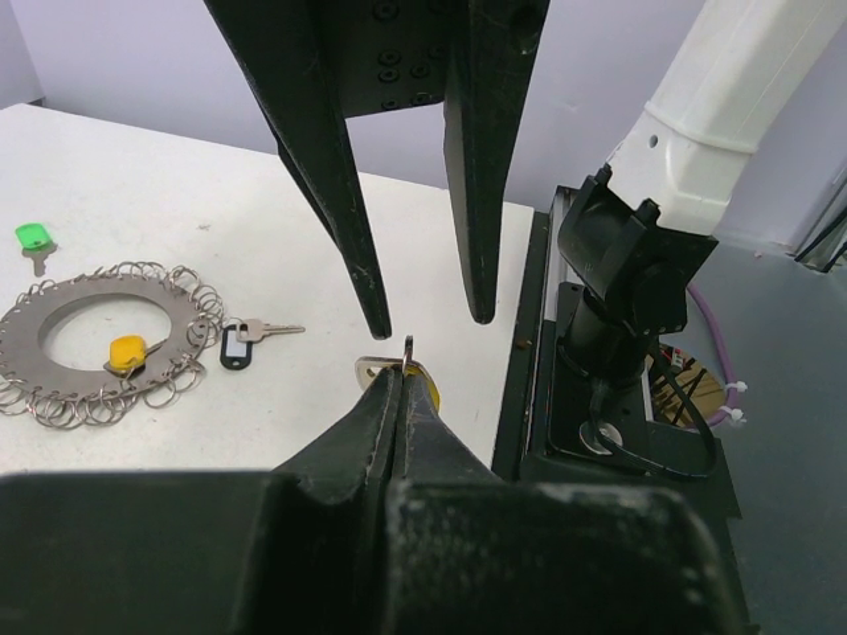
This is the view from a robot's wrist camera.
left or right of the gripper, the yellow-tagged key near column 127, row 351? left
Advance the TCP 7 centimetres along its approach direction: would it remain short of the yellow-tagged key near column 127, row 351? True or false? True
